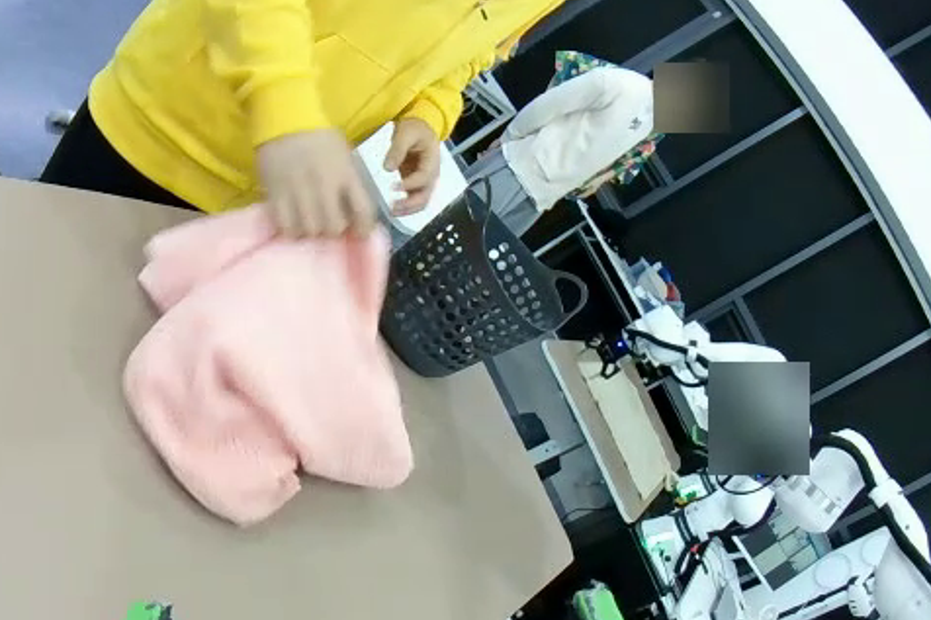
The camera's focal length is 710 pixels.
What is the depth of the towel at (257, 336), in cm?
68.2
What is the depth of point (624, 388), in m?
2.463
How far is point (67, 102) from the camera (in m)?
2.040
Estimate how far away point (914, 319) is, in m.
3.363
